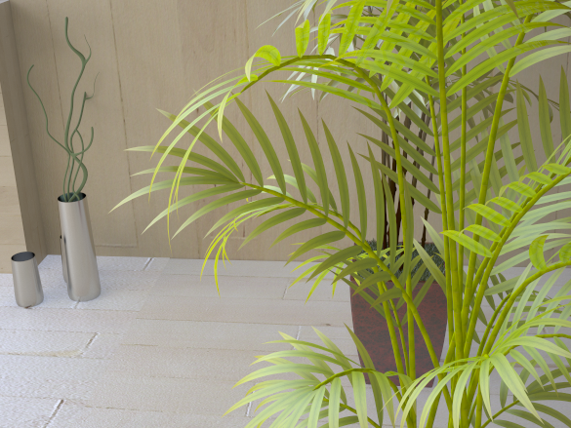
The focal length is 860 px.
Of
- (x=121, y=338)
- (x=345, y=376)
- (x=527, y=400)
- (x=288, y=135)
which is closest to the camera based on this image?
(x=527, y=400)

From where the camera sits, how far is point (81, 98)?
2.40 meters

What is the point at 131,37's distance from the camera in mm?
2312

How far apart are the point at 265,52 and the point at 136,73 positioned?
1597 mm

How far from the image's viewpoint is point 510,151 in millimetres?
1239

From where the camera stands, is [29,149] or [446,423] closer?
[446,423]

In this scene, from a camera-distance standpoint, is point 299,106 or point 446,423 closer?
point 446,423

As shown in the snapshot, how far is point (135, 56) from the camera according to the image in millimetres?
2331

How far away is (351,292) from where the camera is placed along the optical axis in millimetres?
1804

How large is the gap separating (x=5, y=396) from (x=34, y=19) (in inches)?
40.8

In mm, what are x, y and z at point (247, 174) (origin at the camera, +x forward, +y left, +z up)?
(2423, 108, 113)

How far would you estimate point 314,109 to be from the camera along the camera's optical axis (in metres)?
2.33

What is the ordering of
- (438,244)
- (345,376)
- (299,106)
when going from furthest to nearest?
(299,106) → (345,376) → (438,244)

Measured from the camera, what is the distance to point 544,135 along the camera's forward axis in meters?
1.22

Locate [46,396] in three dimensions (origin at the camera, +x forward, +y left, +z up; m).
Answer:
(1.90, 0.53, -0.41)

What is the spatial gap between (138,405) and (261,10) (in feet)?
3.45

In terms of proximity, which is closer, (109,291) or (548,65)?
(548,65)

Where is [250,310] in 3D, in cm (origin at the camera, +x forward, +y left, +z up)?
(224, 9, -25)

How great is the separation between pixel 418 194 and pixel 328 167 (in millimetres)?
1169

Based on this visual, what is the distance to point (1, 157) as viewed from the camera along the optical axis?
235 cm

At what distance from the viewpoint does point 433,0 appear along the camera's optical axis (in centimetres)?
119

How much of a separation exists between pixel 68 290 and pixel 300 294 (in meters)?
0.63

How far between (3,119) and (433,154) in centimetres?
145
